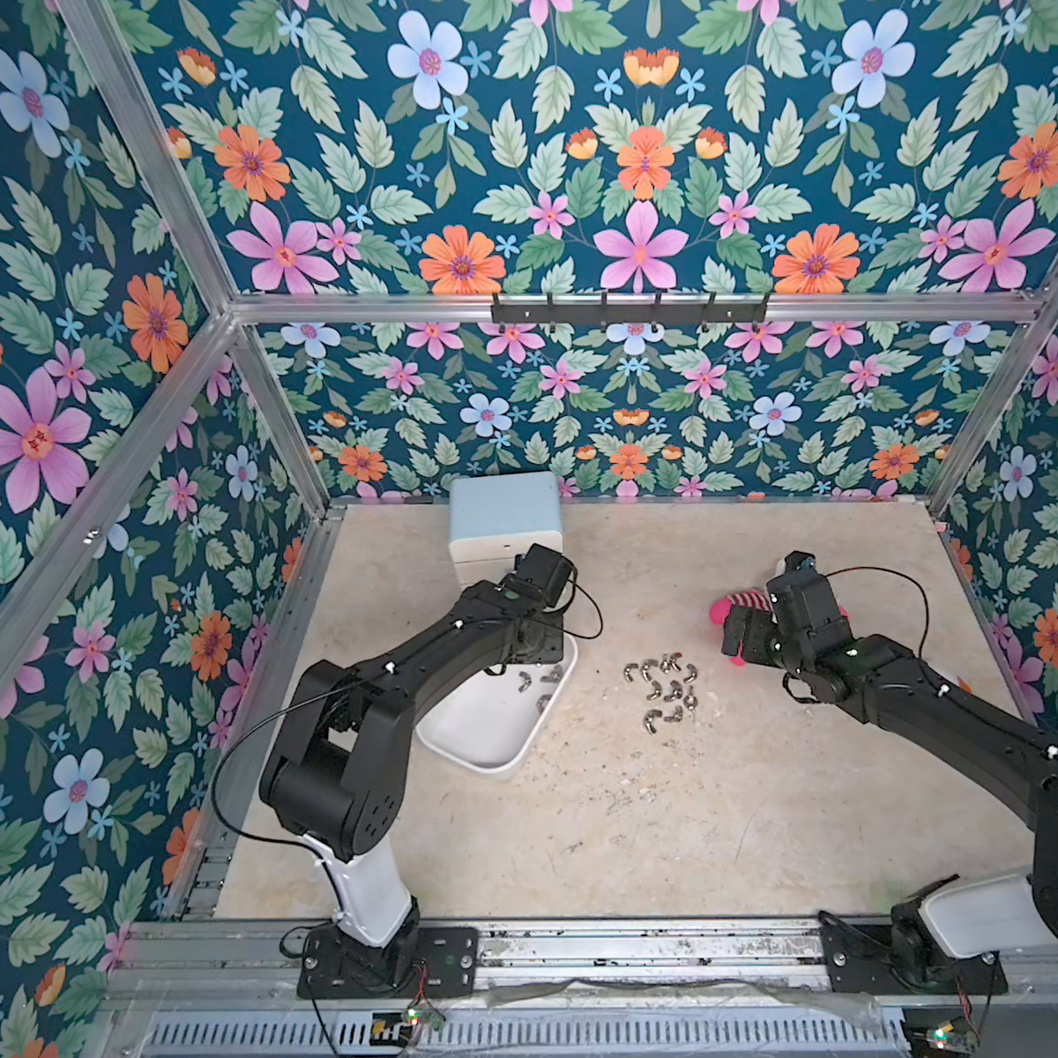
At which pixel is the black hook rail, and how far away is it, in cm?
(713, 310), 93.4 cm
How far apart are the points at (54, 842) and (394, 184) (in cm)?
85.7
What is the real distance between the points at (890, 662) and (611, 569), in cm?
57.6
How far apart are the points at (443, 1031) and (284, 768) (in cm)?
42.5
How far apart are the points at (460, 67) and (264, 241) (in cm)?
36.0
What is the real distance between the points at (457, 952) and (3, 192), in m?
0.919
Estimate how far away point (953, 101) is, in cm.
76.3
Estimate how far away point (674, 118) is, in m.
0.774
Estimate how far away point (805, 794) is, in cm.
88.7
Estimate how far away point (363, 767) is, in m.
0.478
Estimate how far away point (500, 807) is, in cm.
87.5
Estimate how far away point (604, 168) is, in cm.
81.9
